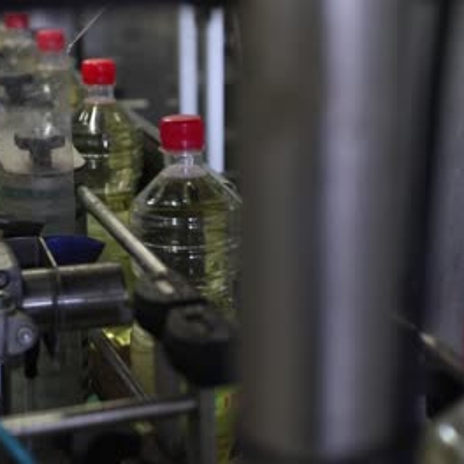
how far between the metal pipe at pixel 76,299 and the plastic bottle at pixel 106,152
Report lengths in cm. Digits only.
58.5
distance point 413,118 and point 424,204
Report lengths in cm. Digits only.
3.3
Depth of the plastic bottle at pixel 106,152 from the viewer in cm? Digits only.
146.5
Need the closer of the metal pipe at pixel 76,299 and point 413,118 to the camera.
point 413,118
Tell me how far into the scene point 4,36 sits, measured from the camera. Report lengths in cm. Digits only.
198.2
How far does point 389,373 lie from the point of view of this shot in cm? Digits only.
62.8
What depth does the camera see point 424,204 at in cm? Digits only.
62.5
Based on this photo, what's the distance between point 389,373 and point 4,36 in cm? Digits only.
142.1
